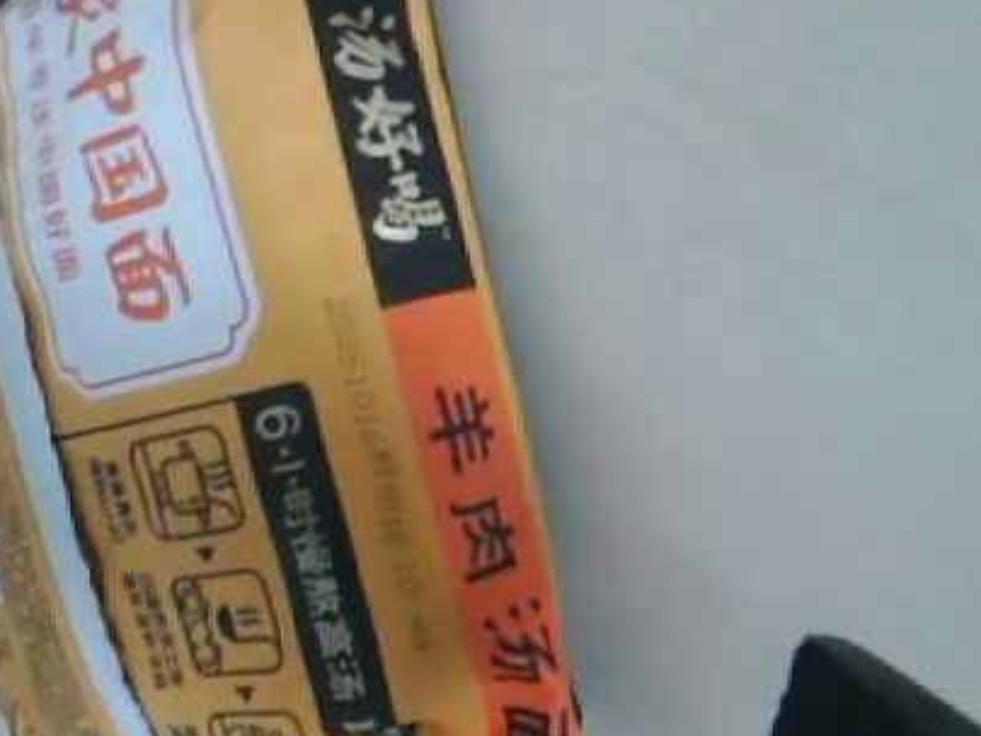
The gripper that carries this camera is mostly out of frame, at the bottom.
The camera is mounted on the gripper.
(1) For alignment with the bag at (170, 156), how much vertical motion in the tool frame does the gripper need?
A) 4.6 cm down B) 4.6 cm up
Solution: B
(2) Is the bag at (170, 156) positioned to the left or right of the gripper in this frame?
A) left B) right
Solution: A
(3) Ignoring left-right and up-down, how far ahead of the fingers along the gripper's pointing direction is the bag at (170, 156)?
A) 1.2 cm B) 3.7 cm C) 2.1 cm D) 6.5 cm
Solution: D
